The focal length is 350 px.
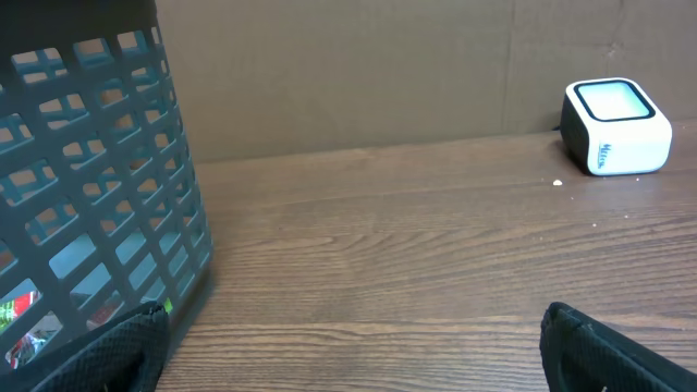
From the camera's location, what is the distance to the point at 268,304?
334 millimetres

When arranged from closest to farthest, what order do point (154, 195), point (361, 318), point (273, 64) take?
point (154, 195) < point (361, 318) < point (273, 64)

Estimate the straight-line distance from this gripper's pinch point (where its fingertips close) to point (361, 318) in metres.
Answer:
0.221

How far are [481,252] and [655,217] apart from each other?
0.621ft

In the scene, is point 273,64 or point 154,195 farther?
point 273,64

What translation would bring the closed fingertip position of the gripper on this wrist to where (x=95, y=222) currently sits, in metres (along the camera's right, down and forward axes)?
(-0.145, -0.019, 0.105)

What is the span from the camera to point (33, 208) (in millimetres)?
165

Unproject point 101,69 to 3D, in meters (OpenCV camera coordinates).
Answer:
(-0.145, -0.075, 0.205)

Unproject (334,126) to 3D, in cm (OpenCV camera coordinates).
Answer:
(-2.8, -12.5, 63.1)

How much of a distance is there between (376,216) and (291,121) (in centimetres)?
28.8

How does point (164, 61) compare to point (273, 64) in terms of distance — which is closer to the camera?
point (164, 61)

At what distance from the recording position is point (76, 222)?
0.188 m

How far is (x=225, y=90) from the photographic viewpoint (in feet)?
2.035

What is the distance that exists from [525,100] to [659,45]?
0.188 m

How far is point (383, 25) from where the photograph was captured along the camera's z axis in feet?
1.769

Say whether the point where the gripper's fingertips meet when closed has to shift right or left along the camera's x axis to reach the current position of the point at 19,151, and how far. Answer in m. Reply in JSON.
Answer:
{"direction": "left", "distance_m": 0.150}

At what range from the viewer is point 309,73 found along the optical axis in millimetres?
588

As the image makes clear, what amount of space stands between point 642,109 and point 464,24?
25.9 cm

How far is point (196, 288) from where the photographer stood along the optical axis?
0.325 meters

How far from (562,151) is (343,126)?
347mm

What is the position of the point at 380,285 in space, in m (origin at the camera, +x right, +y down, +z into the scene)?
(0.028, 0.084, 0.334)

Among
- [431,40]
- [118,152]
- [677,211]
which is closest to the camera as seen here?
[118,152]

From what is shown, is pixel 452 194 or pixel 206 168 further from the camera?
pixel 206 168

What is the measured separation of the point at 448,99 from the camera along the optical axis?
0.584 meters

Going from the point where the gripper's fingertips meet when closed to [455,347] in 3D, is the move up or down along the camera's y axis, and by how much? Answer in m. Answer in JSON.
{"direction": "down", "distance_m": 0.081}

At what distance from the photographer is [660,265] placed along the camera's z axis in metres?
0.309

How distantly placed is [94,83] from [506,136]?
56.3 centimetres
